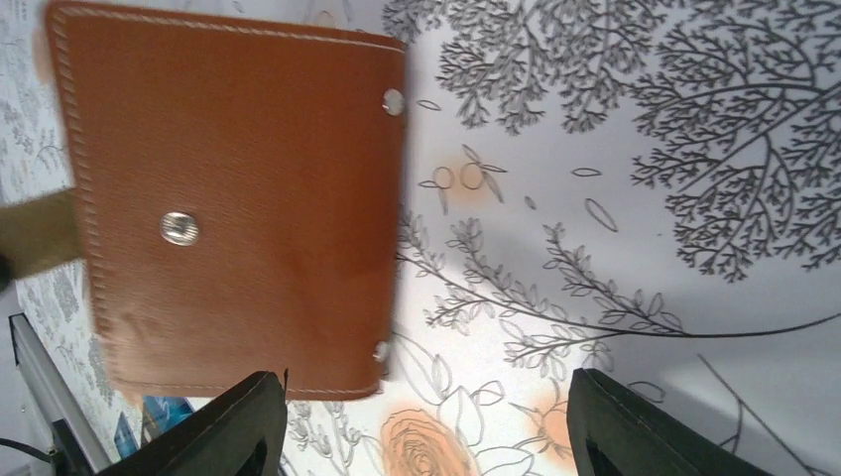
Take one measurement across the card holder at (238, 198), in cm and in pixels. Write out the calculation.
Real span ≈ 8.3 cm
Edge pixels: (73, 194), (397, 227)
Span in the image = √((397 − 73)² + (227 − 194)²) = 326 px
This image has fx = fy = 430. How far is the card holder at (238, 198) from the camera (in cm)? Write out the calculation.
Distance from the camera = focal length × real span ÷ span in the image = 430 × 8.3 ÷ 326 = 10.9 cm
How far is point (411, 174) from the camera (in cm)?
12.1
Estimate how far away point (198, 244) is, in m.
0.113
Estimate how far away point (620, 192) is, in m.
0.088
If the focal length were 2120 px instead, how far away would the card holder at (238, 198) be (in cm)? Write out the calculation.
Distance from the camera = focal length × real span ÷ span in the image = 2120 × 8.3 ÷ 326 = 54.0 cm
